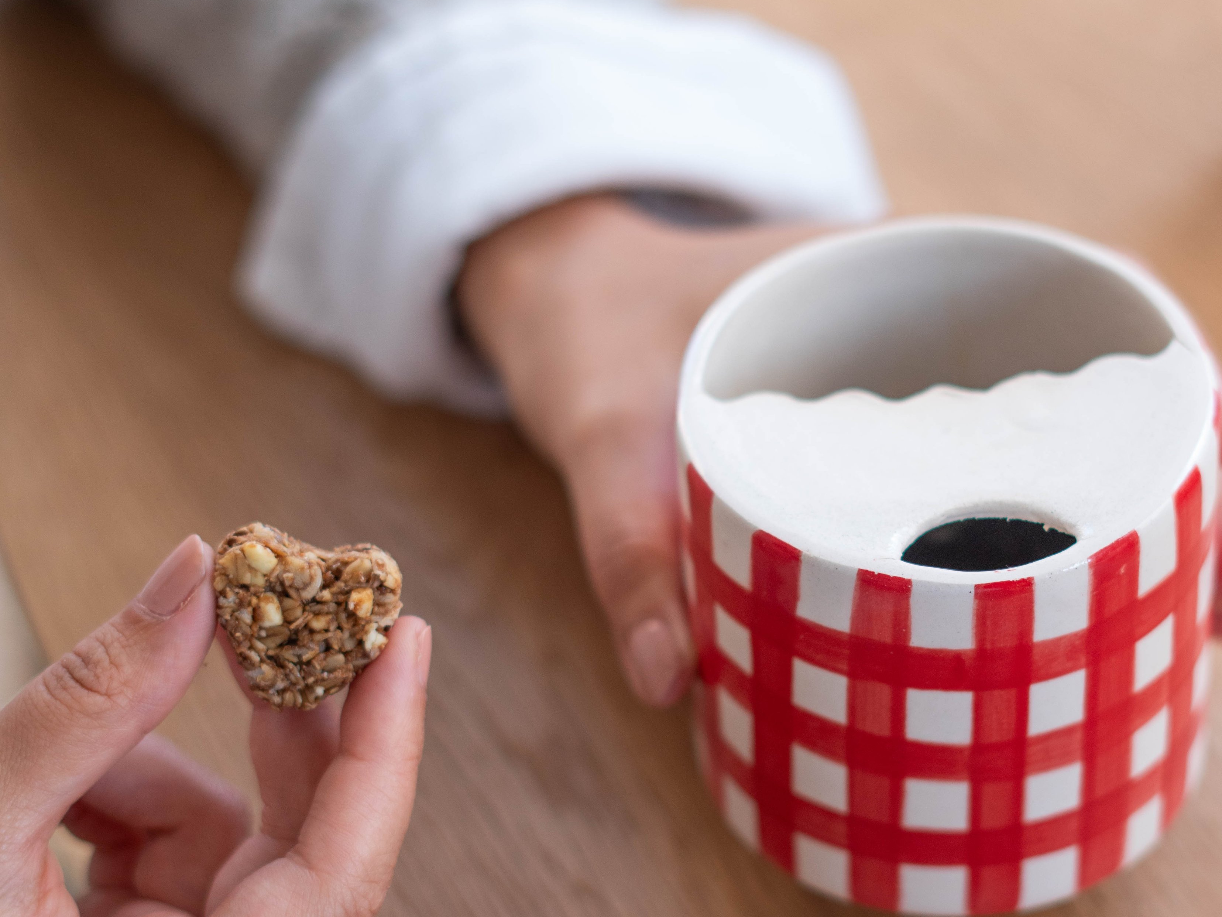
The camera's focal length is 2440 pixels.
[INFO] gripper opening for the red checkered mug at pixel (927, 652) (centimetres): 8
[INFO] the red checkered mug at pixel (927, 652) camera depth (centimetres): 34
